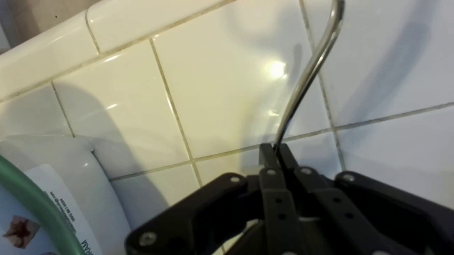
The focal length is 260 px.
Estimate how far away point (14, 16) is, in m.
1.460
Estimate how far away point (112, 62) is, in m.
0.221
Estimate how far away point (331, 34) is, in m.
0.166
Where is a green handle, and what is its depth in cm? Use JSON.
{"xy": [16, 181], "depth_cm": 15.8}
